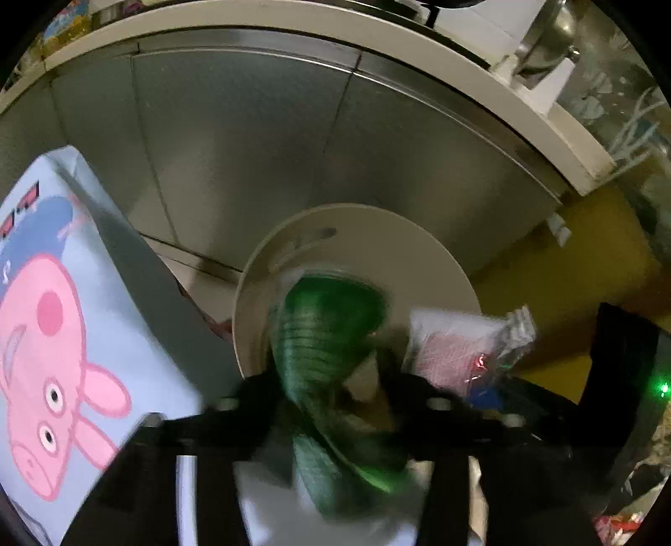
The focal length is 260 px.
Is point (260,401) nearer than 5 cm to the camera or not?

nope

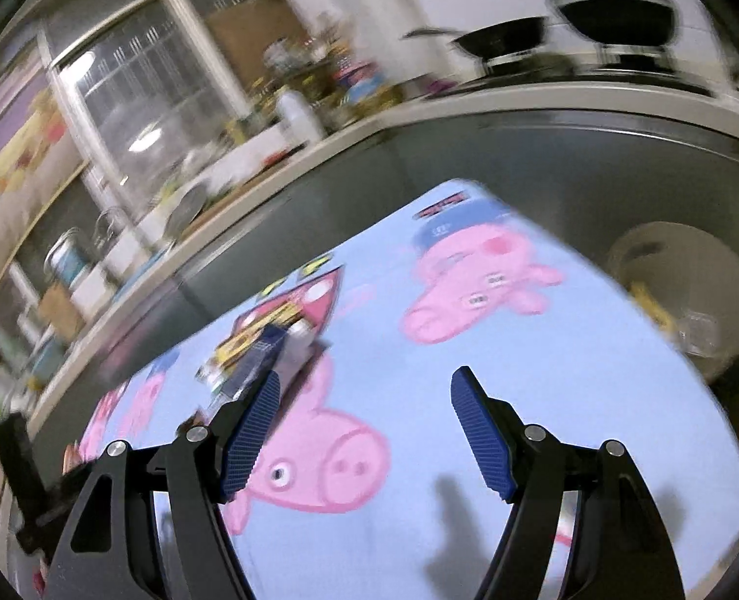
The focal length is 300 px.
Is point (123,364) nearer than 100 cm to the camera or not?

yep

